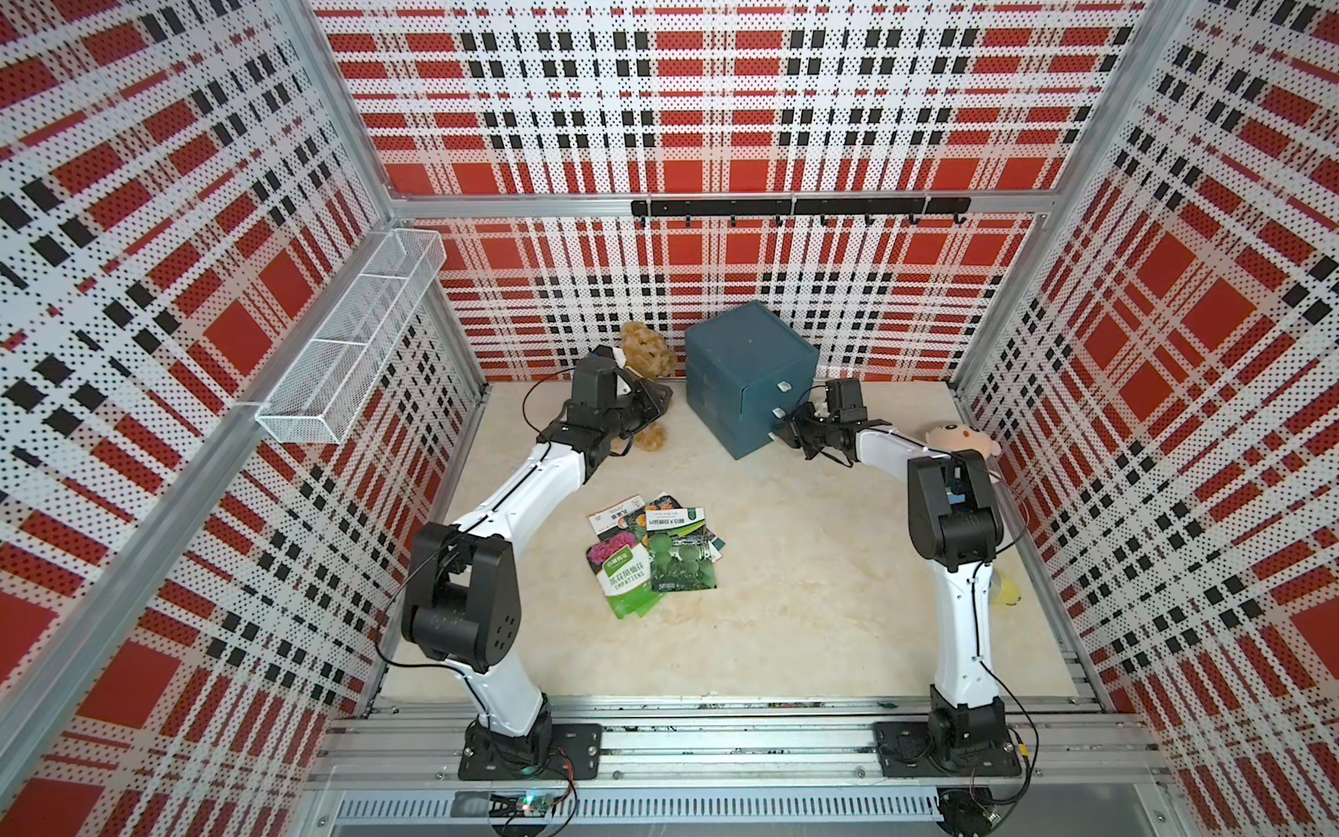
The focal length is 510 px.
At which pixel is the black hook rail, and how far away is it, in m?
(959, 207), 0.909 m
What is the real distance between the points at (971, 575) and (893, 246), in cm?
67.2
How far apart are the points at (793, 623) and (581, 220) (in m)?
0.83
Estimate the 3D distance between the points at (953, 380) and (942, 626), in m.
0.79
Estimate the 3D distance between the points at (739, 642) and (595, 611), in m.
0.25
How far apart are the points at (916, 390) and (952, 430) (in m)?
0.22
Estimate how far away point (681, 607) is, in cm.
89.6
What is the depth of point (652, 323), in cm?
117.2
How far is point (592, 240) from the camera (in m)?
0.99
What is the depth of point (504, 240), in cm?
98.7
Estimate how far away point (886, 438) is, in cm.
76.6
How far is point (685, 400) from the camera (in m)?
1.19
